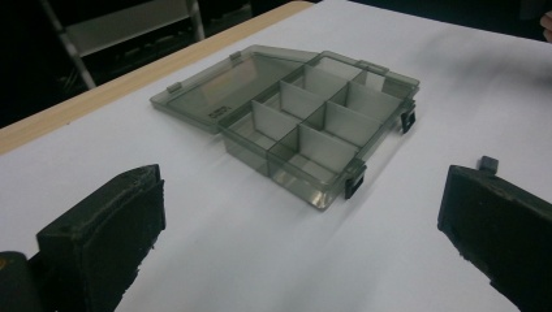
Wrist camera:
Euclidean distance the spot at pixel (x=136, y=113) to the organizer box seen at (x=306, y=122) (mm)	223
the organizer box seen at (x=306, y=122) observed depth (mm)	284
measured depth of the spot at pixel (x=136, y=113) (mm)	359
